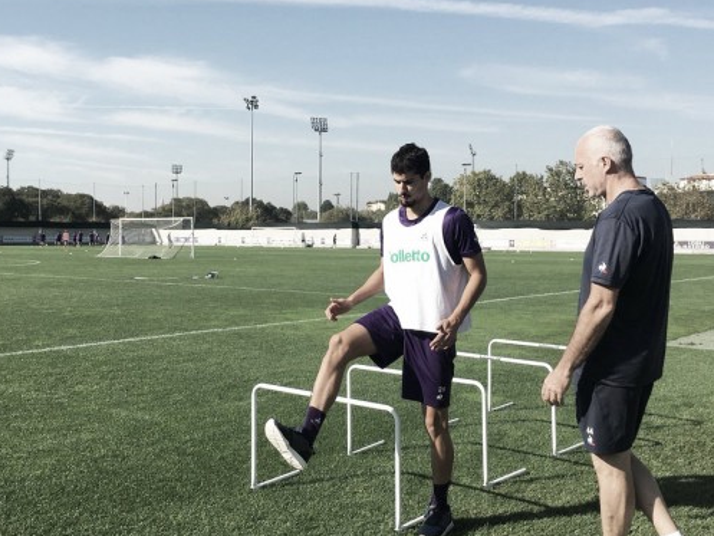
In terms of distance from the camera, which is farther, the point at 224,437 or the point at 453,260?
the point at 224,437

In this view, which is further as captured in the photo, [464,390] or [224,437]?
[464,390]

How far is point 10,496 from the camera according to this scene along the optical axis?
485 cm

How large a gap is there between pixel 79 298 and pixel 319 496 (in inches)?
601

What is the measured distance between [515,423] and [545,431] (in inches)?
13.4

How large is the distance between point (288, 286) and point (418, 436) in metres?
17.0

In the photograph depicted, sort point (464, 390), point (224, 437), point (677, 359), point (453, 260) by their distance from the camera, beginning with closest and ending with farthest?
1. point (453, 260)
2. point (224, 437)
3. point (464, 390)
4. point (677, 359)

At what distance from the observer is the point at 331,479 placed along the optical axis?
529cm

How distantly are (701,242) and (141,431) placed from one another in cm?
4972

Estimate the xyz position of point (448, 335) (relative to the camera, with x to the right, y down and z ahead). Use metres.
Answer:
(0.51, 0.38, 4.31)

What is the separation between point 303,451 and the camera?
4.53 meters

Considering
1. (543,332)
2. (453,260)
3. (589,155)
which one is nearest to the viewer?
(589,155)

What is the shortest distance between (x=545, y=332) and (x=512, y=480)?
8431 millimetres

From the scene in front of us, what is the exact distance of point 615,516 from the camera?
368 centimetres

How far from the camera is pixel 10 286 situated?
22376 millimetres

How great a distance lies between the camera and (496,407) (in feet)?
24.7

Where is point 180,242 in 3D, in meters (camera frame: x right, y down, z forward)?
(-15.99, -2.33, 68.07)

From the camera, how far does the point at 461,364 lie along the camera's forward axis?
10019mm

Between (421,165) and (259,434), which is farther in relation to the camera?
(259,434)

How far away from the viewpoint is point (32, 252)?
5528 cm

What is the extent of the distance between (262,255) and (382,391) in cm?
4278

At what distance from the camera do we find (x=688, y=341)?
39.5 feet

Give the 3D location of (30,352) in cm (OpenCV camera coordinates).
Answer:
(-456, 119, 1048)
